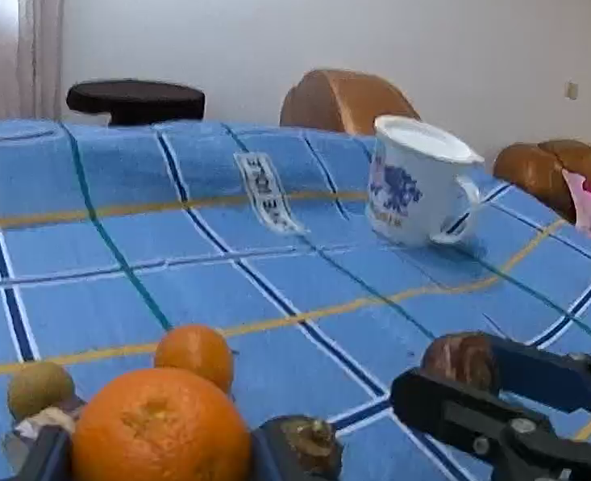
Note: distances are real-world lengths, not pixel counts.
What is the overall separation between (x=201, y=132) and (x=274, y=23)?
2149 millimetres

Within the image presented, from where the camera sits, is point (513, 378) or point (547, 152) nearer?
point (513, 378)

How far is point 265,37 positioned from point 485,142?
133.2cm

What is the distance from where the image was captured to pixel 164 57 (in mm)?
2338

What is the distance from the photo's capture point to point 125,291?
27.6 centimetres

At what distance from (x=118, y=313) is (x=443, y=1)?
2647 millimetres

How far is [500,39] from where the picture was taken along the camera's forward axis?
2446 mm

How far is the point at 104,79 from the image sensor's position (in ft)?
7.610

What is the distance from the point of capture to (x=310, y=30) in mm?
2369

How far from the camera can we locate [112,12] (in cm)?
220.5

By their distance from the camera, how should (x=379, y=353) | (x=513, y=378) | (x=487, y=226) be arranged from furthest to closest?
(x=487, y=226) → (x=379, y=353) → (x=513, y=378)

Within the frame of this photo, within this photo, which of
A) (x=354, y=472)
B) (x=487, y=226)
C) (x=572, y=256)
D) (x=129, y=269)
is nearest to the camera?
(x=354, y=472)

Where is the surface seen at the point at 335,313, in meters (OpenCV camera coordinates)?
(0.025, 0.044, 0.303)

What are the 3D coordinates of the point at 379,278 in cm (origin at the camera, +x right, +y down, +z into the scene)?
(6.3, 2.7, 36.4)

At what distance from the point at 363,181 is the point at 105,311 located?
1.067ft

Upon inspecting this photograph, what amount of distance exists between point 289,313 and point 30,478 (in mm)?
220

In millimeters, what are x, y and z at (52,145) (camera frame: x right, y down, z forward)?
(-187, -80, 351)

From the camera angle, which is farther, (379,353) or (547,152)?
(547,152)

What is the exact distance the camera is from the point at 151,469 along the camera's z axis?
0.095 metres

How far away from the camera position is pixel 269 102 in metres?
2.489

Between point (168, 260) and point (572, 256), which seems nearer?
point (168, 260)

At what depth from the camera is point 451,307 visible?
351mm

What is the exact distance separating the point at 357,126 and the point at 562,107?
6.567 ft
